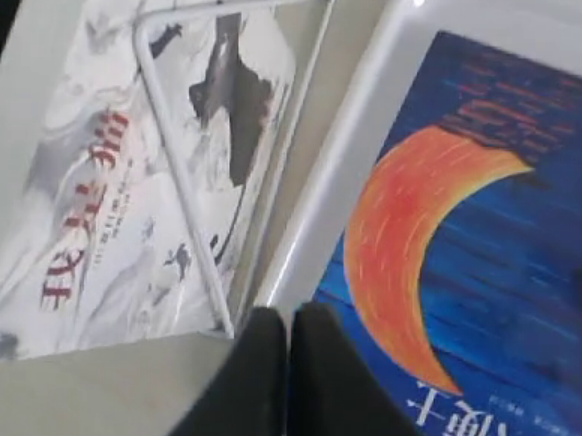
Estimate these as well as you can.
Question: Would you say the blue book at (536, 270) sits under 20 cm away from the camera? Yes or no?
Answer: No.

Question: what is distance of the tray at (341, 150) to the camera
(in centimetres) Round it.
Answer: 37 cm.

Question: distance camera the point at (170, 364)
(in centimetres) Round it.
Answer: 38 cm.

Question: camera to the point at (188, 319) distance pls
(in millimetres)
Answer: 324 mm.

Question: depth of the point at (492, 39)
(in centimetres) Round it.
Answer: 36 cm.

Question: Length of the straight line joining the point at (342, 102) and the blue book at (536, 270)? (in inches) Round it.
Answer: 5 in.

